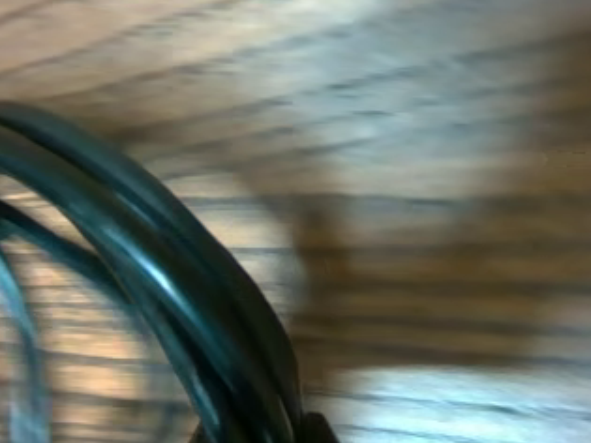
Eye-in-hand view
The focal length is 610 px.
**Question:** Along the viewing direction, how far away is the point at (400, 271)?
**Answer:** ~0.102 m

**Question:** Distance of the point at (400, 271) relative to the point at (541, 171)?
**Answer:** ~0.027 m

**Question:** The point at (32, 438) is how far from the camera?
**Answer:** ~0.140 m

**Question:** From the viewpoint of this shot, is the point at (541, 171) under 0.2 m away?
**Answer:** Yes

**Question:** How far is the point at (130, 201) from where the picture was taken?
**Answer:** ~0.096 m

**Question:** quick check: the point at (173, 404) or the point at (167, 256) closer to cam?
**Answer:** The point at (167, 256)

**Question:** Tell me how far into the scene the point at (66, 76) sits, measured from the camera.
**Answer:** ~0.110 m

